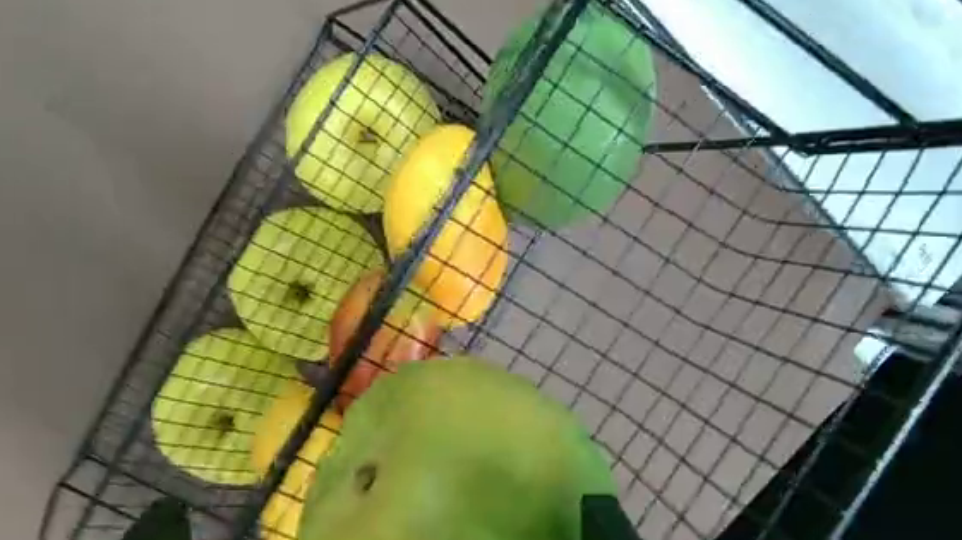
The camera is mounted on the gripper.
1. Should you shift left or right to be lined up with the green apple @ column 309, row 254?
Left, judging by the image.
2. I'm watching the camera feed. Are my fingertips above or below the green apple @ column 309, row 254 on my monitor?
In the camera image, the fingertips are below the green apple @ column 309, row 254.
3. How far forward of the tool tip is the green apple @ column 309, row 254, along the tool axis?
30.2 cm along the approach axis.
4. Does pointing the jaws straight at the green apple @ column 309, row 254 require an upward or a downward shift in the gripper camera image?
Up, as the camera sees it.
